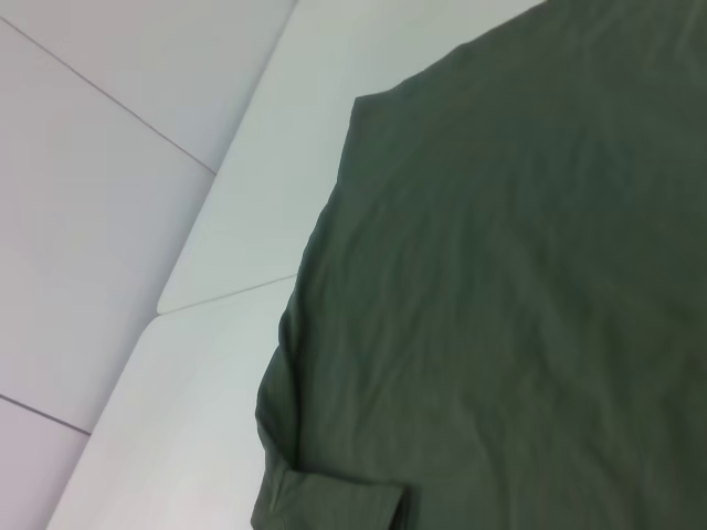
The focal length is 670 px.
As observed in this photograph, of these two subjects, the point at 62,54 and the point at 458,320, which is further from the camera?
the point at 62,54

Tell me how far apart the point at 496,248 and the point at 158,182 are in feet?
1.98

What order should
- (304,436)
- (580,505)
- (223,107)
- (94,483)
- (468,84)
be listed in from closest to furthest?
(580,505), (304,436), (468,84), (94,483), (223,107)

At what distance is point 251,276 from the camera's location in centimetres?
68.0

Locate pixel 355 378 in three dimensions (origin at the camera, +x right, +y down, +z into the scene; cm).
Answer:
(-0.4, 7.5, 45.4)

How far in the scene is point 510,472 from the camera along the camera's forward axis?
12.82 inches

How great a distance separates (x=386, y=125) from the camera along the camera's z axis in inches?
24.55

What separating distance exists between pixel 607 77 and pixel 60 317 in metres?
0.65

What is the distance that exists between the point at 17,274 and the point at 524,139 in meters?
0.59

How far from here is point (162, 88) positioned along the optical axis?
0.92 meters

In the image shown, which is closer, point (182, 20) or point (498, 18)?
point (498, 18)

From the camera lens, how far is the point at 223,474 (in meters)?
0.53

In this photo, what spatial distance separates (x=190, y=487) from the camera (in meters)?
0.55

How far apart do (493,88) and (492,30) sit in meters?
0.08

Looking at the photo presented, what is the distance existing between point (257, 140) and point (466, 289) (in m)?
0.55

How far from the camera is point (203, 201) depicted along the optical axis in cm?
93.9

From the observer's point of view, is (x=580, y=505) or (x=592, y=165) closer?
(x=580, y=505)

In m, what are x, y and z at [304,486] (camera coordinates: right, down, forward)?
(-0.035, 0.135, 0.415)

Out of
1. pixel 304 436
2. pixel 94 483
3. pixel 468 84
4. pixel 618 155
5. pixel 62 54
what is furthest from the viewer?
pixel 62 54

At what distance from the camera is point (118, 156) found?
2.838 ft

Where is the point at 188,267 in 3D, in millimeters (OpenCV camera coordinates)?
(-213, 1, 831)

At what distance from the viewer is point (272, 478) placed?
0.43m

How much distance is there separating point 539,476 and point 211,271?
531 mm
